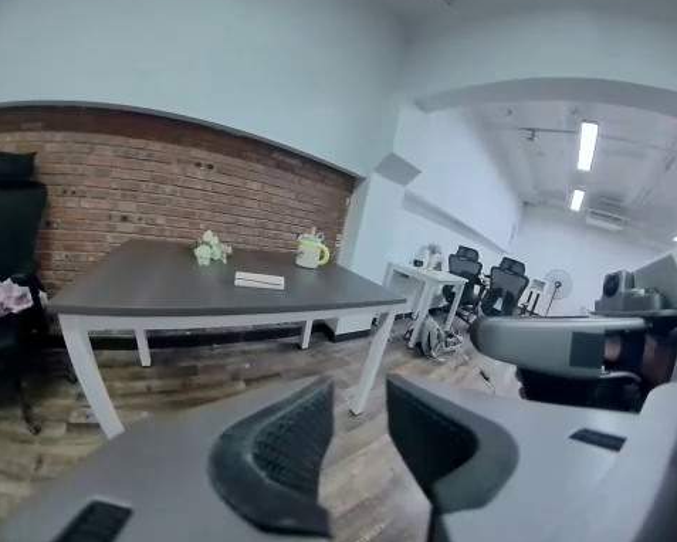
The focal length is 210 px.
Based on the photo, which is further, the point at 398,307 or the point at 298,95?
the point at 298,95

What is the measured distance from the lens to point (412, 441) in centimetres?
8.1

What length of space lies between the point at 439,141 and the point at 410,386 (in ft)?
8.567

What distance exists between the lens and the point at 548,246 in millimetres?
3901

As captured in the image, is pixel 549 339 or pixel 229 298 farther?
pixel 229 298

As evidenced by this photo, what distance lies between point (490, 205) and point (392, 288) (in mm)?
2555

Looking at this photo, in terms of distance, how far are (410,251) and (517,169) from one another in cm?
341.6

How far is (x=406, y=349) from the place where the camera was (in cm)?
195.4

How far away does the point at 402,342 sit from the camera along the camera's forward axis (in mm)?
2068

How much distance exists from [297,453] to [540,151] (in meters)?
4.646

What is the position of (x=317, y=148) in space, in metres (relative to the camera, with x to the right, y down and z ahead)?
(-0.151, -0.806, 1.302)

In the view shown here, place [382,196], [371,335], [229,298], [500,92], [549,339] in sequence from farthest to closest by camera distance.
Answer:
[371,335] > [382,196] > [500,92] > [229,298] > [549,339]

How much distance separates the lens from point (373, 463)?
0.805 metres

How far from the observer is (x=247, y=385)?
1150mm

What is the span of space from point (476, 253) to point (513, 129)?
209.0 cm

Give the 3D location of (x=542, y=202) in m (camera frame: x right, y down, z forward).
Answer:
(5.111, -1.790, 3.901)

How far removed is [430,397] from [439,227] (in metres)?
2.873

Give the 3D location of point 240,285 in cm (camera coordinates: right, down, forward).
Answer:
(-31.7, 4.7, 66.8)

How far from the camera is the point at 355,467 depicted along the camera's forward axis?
2.559 feet

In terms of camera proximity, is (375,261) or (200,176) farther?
(375,261)

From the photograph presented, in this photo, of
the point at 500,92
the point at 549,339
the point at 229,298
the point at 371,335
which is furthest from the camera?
the point at 371,335

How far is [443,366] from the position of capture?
1.750 m

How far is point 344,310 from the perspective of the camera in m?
0.744
